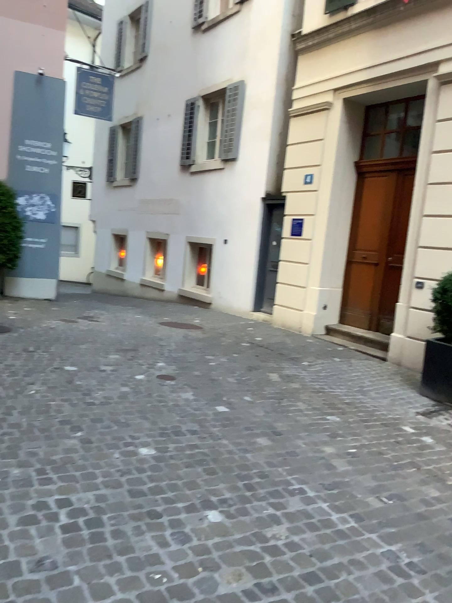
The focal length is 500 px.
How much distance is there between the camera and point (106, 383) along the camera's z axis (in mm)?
4145

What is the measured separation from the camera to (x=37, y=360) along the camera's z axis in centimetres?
443

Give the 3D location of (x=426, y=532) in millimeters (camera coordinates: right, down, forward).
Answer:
(1033, 1220, 2576)

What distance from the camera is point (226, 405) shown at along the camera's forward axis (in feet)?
13.6

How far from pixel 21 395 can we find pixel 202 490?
1.60m

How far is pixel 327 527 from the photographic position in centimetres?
249

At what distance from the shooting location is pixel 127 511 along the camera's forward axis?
2332 millimetres

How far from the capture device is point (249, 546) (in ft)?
7.31

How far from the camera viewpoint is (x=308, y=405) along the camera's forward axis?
440cm

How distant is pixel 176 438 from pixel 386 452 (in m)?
1.53

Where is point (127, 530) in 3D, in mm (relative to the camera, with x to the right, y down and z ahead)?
(-429, 1029, 2195)

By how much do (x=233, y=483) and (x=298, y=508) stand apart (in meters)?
0.39

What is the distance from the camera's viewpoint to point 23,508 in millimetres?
2223

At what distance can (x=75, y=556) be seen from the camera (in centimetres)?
197

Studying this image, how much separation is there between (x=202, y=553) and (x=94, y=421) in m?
1.42

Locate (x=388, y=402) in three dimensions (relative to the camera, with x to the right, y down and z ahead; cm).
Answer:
(155, 102, 475)
